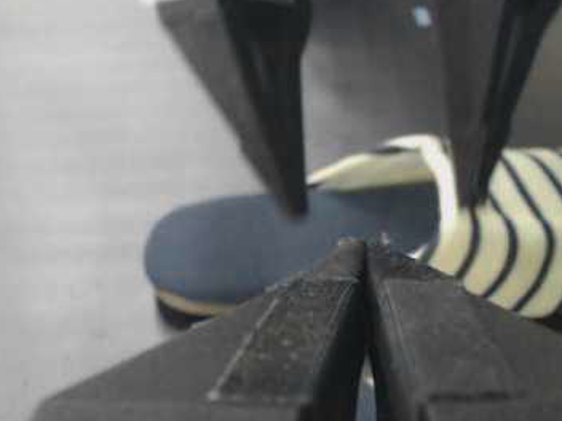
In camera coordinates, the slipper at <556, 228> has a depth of 46.3 centimeters.
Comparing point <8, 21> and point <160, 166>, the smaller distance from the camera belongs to point <160, 166>.
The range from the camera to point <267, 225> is 52.0 centimeters.
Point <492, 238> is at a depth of 44.9 centimeters.
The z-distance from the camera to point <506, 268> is 45.0 centimeters.
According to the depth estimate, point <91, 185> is 57.2 centimeters from the camera.
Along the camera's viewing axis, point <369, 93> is 62.4 centimeters out.
